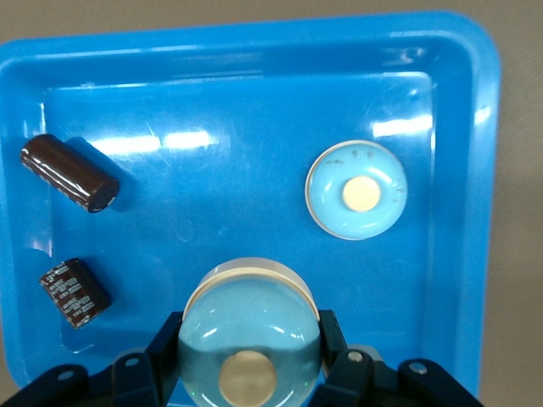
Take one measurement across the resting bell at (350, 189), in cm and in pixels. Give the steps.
Real size ≈ 5.8 cm
Edge pixels: (305, 189), (406, 189)
Size in the image = 406 - 305 = 101 px
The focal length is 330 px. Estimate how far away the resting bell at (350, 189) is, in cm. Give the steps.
Depth = focal length · real size / size in the image = 330 · 5.8 / 101 = 19.0 cm
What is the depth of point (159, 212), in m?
0.246
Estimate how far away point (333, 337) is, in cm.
12.8
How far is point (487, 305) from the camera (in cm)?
22.0
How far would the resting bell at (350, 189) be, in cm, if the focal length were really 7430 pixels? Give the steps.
Depth = focal length · real size / size in the image = 7430 · 5.8 / 101 = 426.7 cm
